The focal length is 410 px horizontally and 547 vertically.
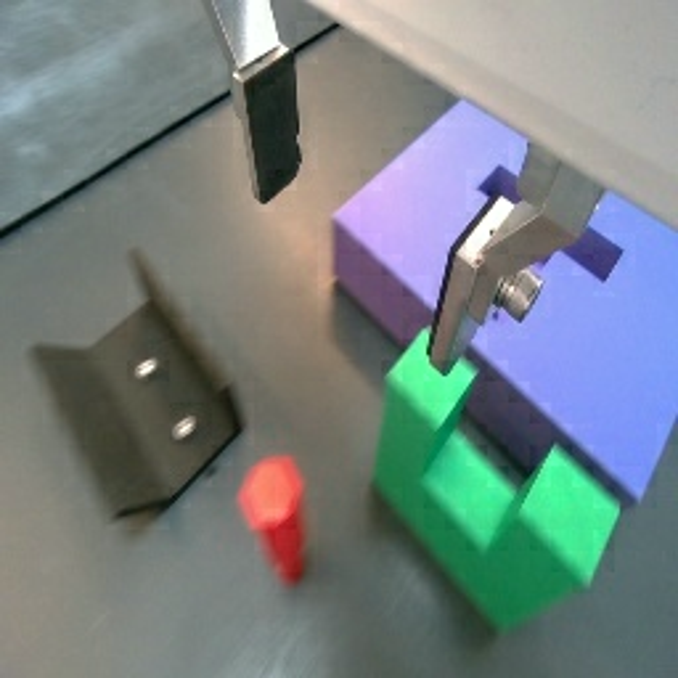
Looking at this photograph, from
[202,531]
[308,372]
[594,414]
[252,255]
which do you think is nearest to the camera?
[594,414]

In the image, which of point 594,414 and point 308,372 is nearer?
point 594,414

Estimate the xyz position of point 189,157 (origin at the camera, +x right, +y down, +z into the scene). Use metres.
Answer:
(-0.146, -0.140, 0.423)

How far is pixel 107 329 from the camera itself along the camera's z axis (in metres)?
0.328

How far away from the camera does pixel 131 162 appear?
420 mm

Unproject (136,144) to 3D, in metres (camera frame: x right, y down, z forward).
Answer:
(-0.201, -0.151, 0.424)

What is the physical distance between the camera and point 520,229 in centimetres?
9.7

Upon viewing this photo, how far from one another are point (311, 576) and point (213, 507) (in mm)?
72

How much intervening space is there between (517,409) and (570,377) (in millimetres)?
34

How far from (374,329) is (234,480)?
0.136 m

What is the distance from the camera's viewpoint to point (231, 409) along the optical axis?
0.877 feet

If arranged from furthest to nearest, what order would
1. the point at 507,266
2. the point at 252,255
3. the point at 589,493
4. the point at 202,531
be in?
1. the point at 252,255
2. the point at 202,531
3. the point at 589,493
4. the point at 507,266

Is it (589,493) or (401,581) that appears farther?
(401,581)

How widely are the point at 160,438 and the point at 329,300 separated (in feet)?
0.492

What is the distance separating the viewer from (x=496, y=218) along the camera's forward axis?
0.113 metres

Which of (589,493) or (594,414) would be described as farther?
(594,414)

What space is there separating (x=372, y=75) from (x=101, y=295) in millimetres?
351

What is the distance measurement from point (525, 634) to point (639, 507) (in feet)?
0.346

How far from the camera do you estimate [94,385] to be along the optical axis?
0.288 meters

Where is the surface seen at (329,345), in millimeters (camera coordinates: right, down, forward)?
(-1, 4, 322)

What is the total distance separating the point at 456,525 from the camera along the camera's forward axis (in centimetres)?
21.4

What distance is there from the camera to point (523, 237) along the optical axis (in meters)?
0.098

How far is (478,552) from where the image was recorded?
0.690 feet
